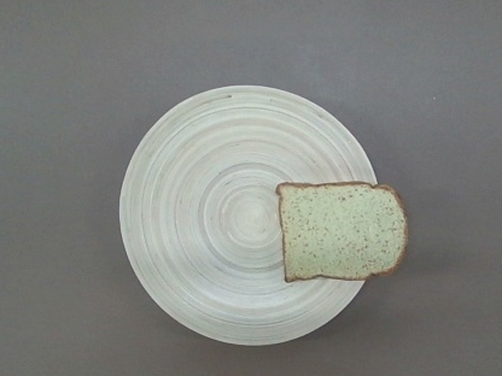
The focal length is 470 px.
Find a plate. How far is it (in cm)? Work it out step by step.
Position in the image: (200, 206)
Edges: (230, 341), (260, 86)
Size in the image = sqrt((260 - 230)^2 + (341 - 86)^2) = 257 px
Real size ≈ 29.7 cm
Depth = focal length * real size / size in the image = 470 * 29.7 / 257 = 54.3 cm
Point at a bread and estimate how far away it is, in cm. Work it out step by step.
Position in the image: (345, 230)
Edges: (282, 232), (406, 230)
Size in the image = sqrt((406 - 282)^2 + (232 - 230)^2) = 124 px
Real size ≈ 13.9 cm
Depth = focal length * real size / size in the image = 470 * 13.9 / 124 = 52.7 cm
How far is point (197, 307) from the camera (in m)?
0.56
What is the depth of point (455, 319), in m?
0.58
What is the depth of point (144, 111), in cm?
55.1
